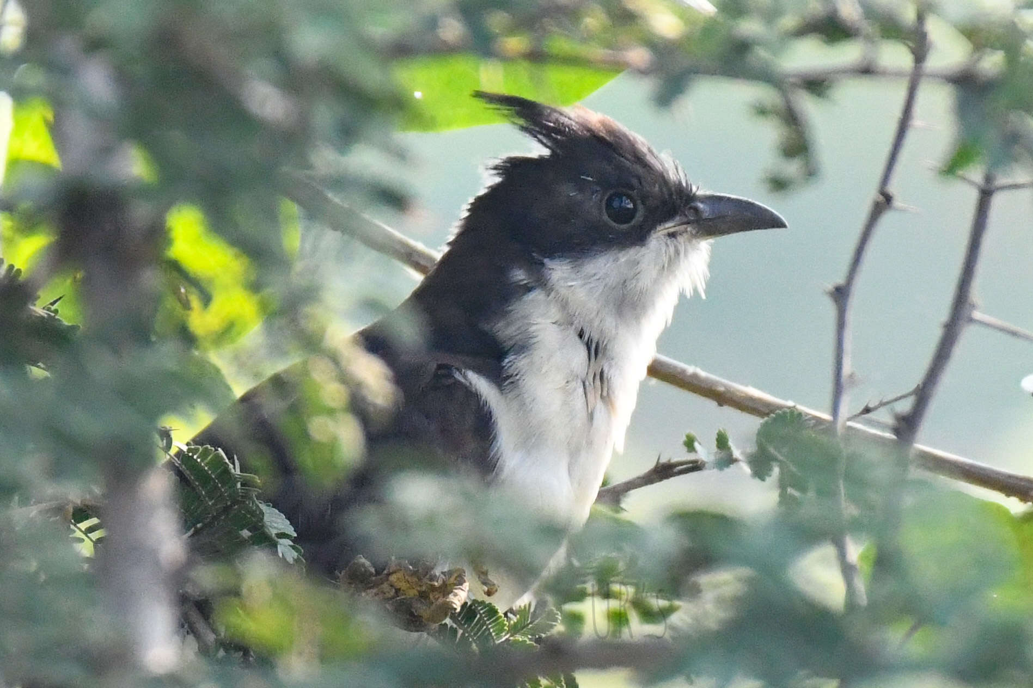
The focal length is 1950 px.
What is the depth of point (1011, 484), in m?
0.455
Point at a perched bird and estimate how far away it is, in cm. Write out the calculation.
Position in the image: (521, 327)
Opposite edges: (301, 538), (682, 171)
Size in pixels = √((682 − 301)² + (538 − 171)²) = 529 px
True size ≈ 13.8 cm
Depth = focal length × true size ÷ size in pixels = 1950 × 13.8 ÷ 529 = 50.9 cm
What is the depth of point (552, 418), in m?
0.483
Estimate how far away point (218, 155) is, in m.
0.259
